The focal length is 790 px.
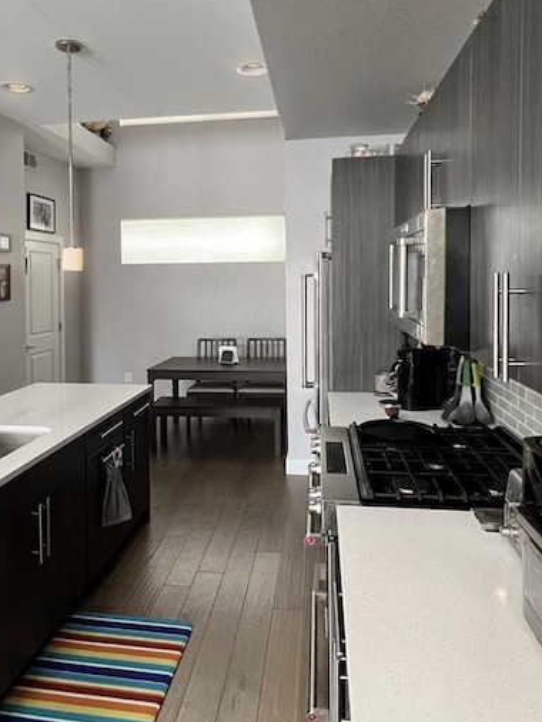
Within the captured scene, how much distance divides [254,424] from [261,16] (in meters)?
5.64

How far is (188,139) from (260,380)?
3.09 metres

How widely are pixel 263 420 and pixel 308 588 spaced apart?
4798mm

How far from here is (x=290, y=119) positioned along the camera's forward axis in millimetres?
4974

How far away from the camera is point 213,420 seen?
28.4 ft

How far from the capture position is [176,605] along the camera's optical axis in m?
3.41

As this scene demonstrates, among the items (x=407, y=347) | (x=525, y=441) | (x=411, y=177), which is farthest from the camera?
(x=407, y=347)

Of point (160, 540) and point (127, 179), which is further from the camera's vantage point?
point (127, 179)

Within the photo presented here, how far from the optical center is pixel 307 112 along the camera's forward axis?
4787 millimetres

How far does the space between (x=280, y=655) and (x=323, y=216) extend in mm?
3549

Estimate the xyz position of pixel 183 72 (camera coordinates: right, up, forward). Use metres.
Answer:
(-0.53, 1.69, 4.86)

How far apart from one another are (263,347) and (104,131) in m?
2.84

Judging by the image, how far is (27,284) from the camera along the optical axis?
24.7 feet

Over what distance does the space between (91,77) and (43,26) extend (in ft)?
2.89

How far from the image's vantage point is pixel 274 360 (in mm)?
8345

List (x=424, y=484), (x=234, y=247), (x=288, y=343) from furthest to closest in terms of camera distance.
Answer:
(x=234, y=247), (x=288, y=343), (x=424, y=484)

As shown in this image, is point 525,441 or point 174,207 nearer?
point 525,441

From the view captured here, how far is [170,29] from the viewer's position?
4.13 metres

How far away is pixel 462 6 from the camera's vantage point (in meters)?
2.96

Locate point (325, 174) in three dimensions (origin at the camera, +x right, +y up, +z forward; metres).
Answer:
(0.38, 1.29, 5.74)

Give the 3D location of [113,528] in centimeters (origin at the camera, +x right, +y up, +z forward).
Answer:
(-79, -84, 385)

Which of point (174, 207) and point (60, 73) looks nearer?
point (60, 73)

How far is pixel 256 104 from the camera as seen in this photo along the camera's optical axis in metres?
5.68
